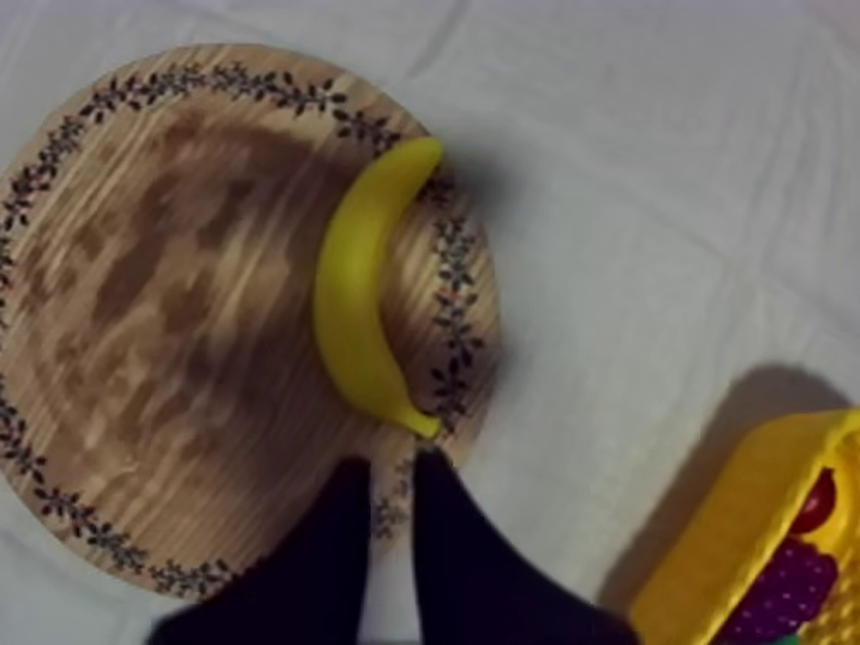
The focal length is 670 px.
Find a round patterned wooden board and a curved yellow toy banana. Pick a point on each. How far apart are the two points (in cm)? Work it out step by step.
Round patterned wooden board: pixel (133, 309), depth ≈ 33.8 cm
Curved yellow toy banana: pixel (363, 292), depth ≈ 31.5 cm
Difference in the image plane ≈ 12.8 cm
Depth difference = 33.8 - 31.5 = 2.3 cm
Straight-line distance = sqrt(difference in the image plane^2 + depth difference^2) = sqrt(12.8^2 + 2.3^2) = 13.0 cm
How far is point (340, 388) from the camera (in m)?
0.343
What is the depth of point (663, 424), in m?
0.363
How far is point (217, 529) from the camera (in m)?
0.336
